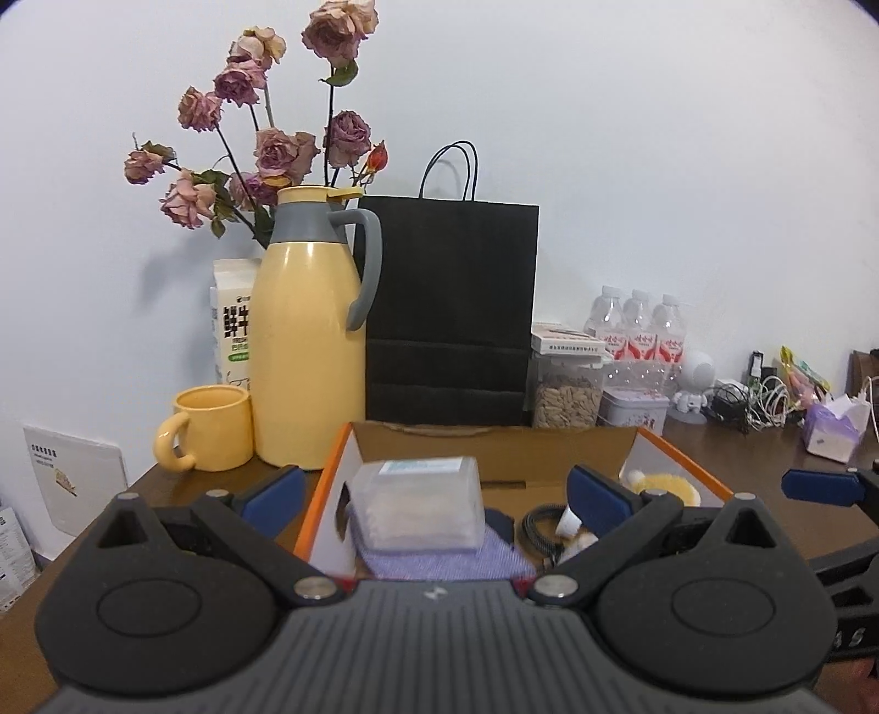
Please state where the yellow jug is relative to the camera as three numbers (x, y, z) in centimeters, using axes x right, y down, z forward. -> (-13.2, -6.8, 40.6)
